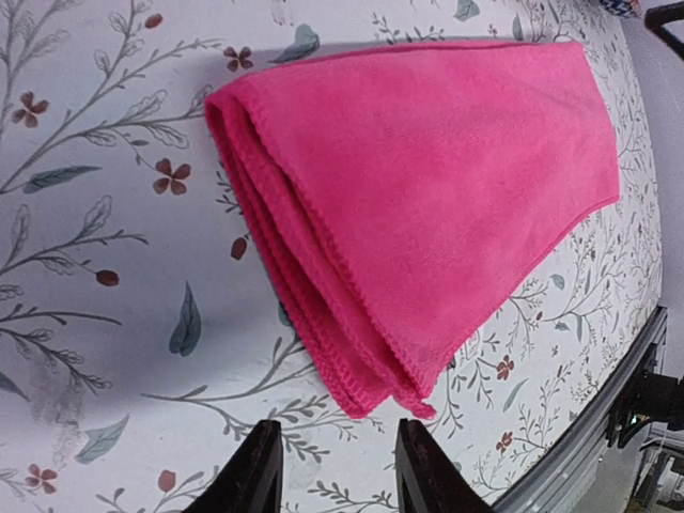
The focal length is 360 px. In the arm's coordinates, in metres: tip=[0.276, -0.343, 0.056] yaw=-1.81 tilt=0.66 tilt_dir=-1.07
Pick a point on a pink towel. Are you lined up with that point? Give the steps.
Pink towel: pixel (407, 179)
Spot straight below the gripper: (275, 378)
Offset right in the image: about 0.048 m
Offset up in the image: about 0.080 m
Image right, in the arm's axes = (cos(yaw), sin(yaw)) = (cos(-1.81), sin(-1.81)) = (-0.237, -0.972)
Image up, in the arm's axes = (-sin(yaw), cos(yaw)) = (0.972, -0.237)
Move = offset right * image right + offset up * image up = 0.048 * (-0.237, -0.972) + 0.080 * (0.972, -0.237) = (0.066, -0.066) m
New position = tip + move = (0.276, -0.343) + (0.066, -0.066) = (0.342, -0.409) m
Length of the move = sqrt(0.066^2 + (-0.066)^2) = 0.093 m
Lined up (within 0.02 m)? 0.093 >= 0.02, so no
